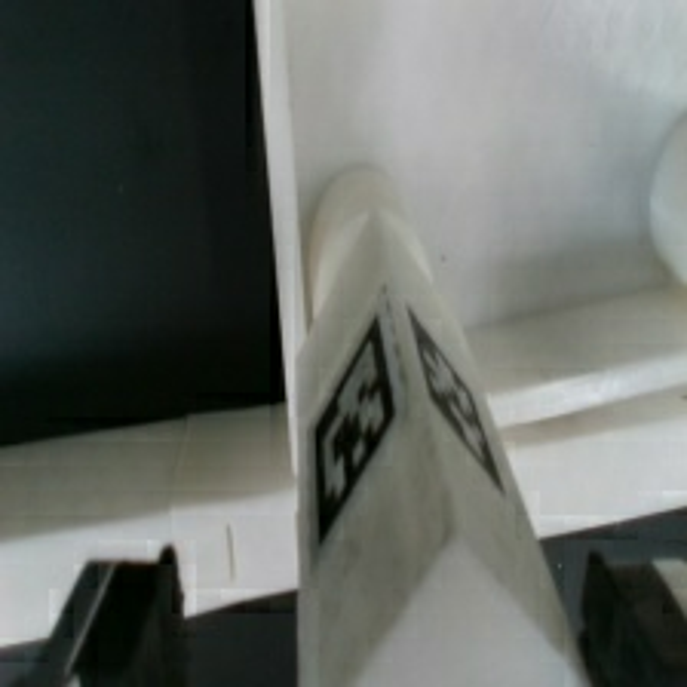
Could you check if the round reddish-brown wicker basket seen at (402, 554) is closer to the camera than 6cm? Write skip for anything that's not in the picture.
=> skip
